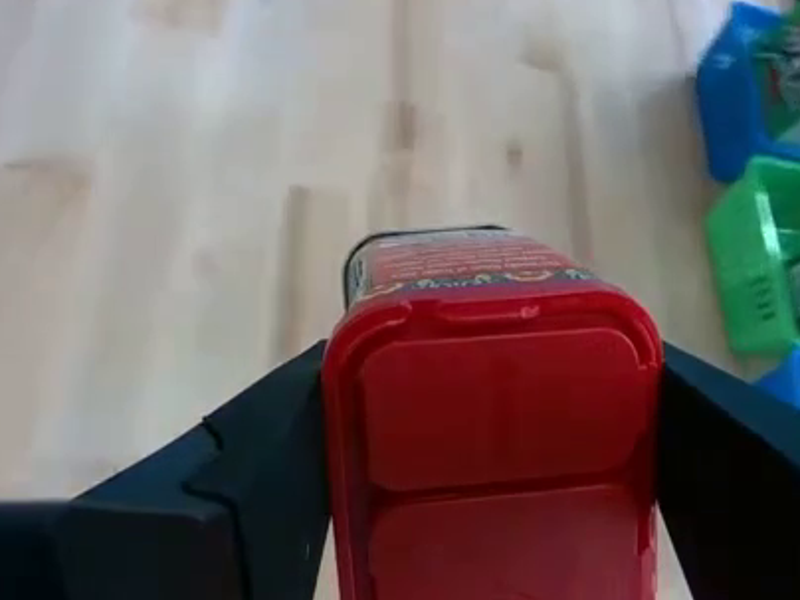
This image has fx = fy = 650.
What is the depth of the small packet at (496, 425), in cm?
8.9
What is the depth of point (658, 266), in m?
0.389
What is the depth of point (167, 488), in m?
0.061
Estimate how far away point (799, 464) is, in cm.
6.4
